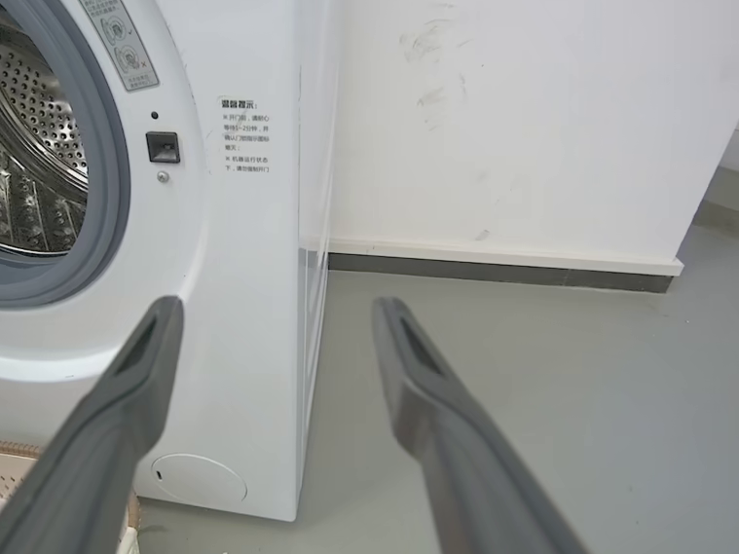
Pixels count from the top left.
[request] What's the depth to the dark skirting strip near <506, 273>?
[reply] 106.2 cm
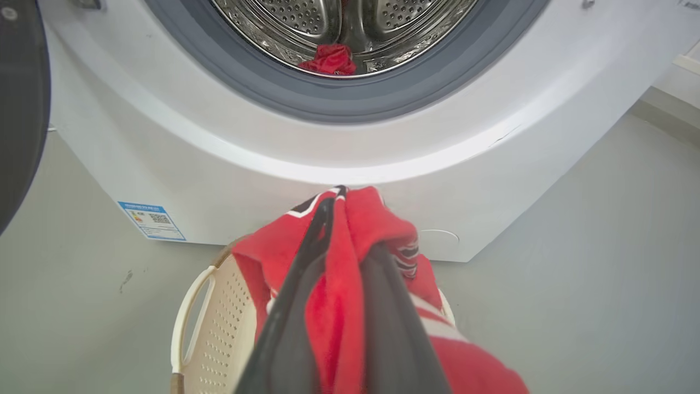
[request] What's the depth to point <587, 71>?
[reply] 22.8 cm
